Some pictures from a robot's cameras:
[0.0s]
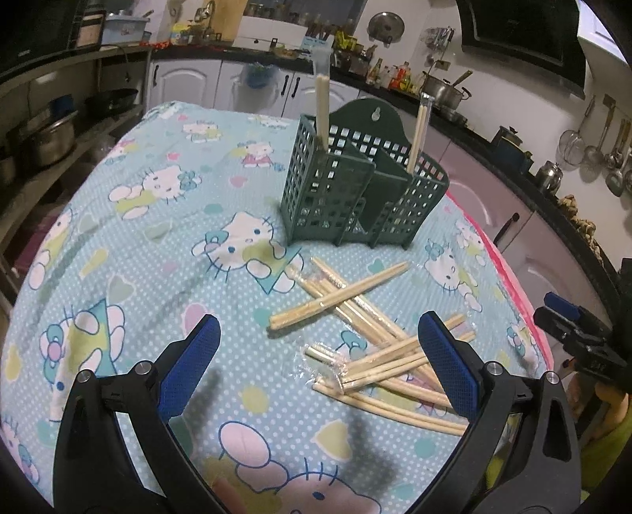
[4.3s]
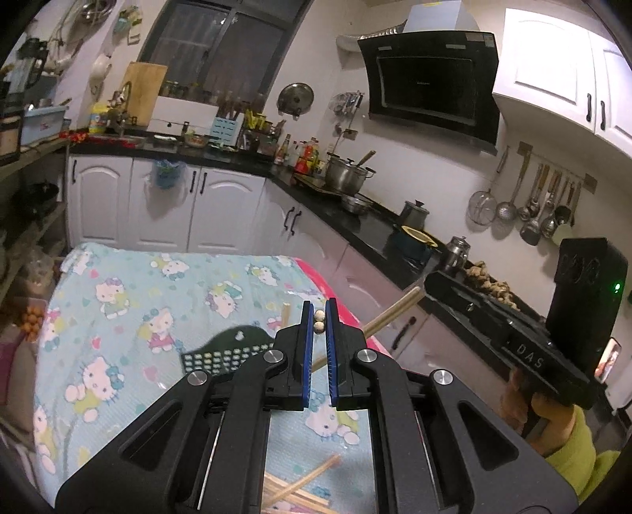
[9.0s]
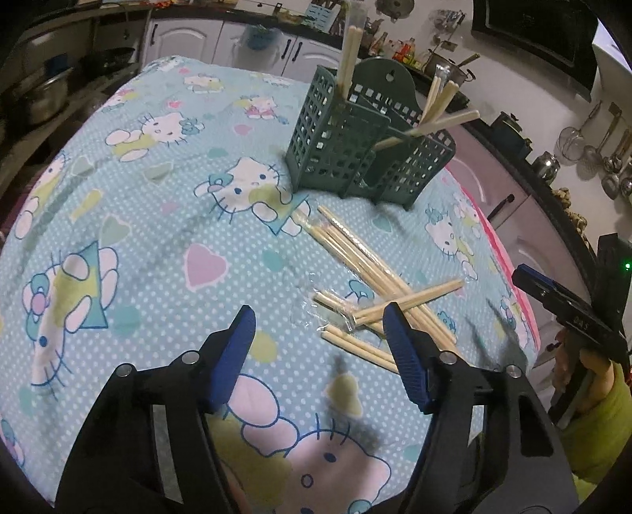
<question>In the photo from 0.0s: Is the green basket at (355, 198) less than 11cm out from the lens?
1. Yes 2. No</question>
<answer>2.</answer>
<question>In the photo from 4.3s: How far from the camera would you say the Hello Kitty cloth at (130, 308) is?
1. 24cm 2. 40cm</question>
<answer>2.</answer>
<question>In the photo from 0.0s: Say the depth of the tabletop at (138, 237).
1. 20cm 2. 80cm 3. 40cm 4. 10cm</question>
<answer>1.</answer>
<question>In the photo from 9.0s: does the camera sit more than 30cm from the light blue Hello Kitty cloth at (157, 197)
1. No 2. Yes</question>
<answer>1.</answer>
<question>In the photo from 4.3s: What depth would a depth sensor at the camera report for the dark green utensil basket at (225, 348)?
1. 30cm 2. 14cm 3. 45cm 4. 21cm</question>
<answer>1.</answer>
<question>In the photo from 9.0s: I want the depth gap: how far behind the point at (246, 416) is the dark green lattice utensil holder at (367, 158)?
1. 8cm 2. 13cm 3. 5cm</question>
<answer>2.</answer>
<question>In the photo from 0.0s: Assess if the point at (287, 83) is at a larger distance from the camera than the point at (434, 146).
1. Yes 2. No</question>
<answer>1.</answer>
